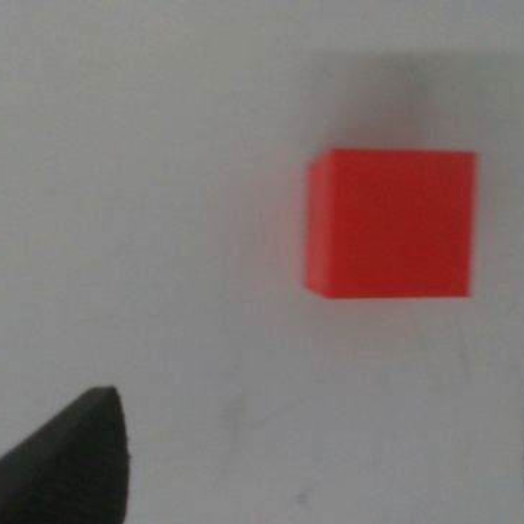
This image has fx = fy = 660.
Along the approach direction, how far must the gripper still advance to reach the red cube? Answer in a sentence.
The gripper's remaining advance to be level with the red cube is 11.9 cm.

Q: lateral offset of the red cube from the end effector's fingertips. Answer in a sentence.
The off-center distance of the red cube from the gripper centerline is 2.4 cm right.

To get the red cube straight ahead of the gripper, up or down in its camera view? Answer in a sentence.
Judging by the wrist camera, the tool tip reaches alignment with the red cube by moving up.

